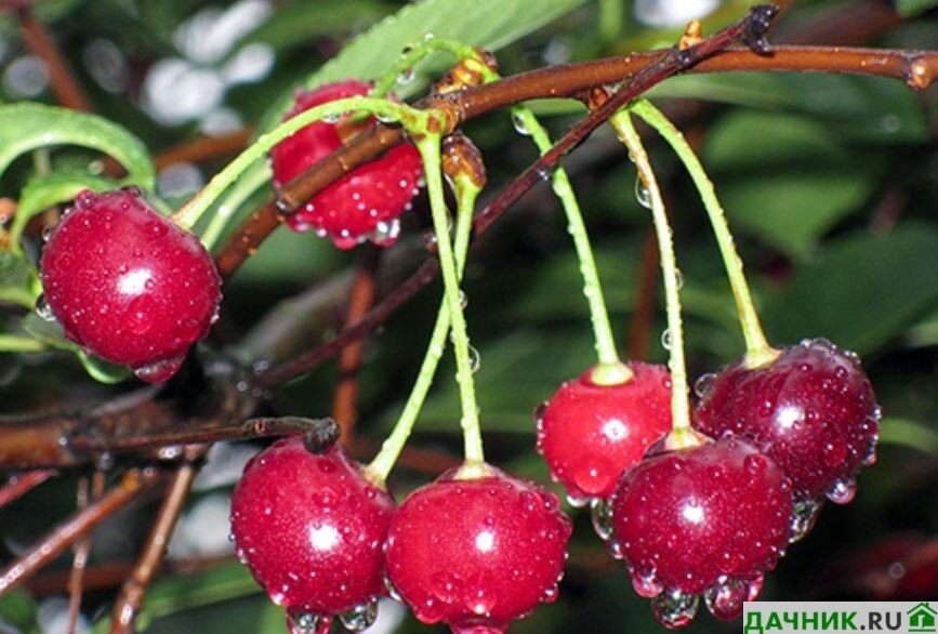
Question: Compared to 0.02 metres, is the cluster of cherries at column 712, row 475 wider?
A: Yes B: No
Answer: A: Yes

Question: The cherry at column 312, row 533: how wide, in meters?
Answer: 0.017 metres

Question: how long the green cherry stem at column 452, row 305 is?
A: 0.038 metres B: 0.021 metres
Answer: A: 0.038 metres

